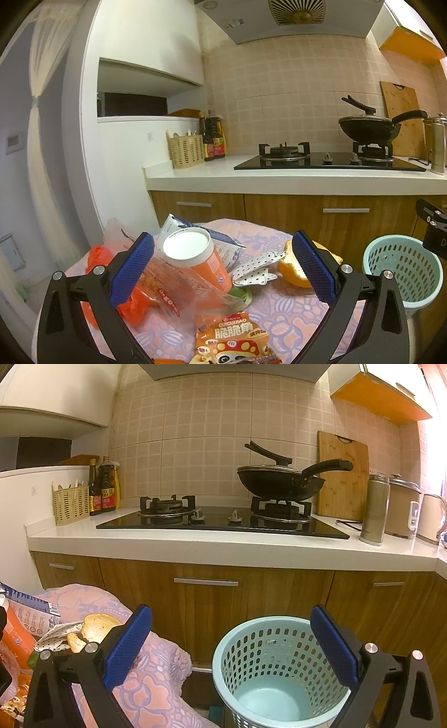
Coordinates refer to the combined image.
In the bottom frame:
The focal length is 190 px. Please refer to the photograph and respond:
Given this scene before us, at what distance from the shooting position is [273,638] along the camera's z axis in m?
0.410

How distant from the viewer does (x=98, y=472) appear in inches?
30.43

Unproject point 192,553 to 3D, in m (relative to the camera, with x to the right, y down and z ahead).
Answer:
(-0.063, 0.016, 0.393)

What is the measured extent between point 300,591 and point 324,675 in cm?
21.8

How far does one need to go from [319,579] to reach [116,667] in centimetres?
43.7

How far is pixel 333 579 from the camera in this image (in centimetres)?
40.3

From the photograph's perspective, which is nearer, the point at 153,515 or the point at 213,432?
the point at 153,515

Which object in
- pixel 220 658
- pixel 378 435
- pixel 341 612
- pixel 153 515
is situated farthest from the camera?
pixel 378 435

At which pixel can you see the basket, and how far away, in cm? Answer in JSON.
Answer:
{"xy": [278, 668], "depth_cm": 42.7}

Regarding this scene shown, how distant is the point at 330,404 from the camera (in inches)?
28.27

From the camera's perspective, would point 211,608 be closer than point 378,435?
Yes

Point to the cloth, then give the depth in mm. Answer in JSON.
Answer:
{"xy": [153, 689], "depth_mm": 177}

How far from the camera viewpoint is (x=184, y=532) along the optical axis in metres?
0.443

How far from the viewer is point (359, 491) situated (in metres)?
0.793

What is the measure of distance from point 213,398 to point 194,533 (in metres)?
0.802

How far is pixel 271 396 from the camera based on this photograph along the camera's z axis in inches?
29.44

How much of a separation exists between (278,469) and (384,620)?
59.1cm

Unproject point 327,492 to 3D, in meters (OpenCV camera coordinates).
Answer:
(0.499, -0.265, 0.818)

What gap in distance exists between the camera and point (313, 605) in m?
0.430

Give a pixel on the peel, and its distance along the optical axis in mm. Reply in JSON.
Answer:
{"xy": [99, 627], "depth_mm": 221}
